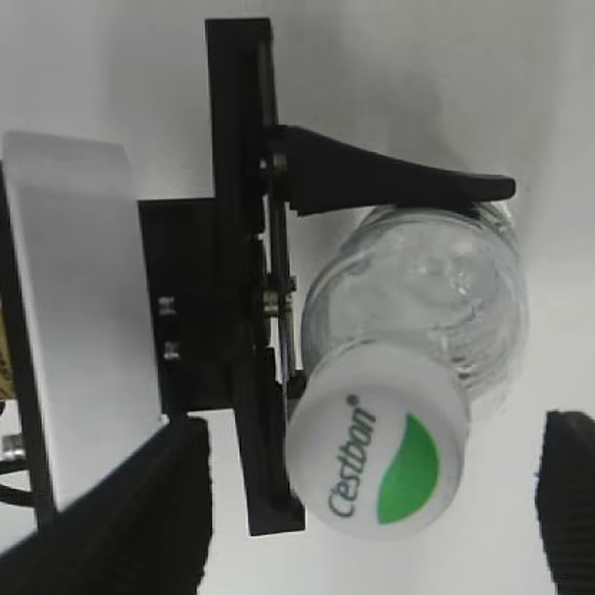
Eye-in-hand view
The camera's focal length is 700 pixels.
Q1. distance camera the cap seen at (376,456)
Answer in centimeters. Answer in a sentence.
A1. The distance from the camera to the cap seen at (376,456) is 12.5 centimeters.

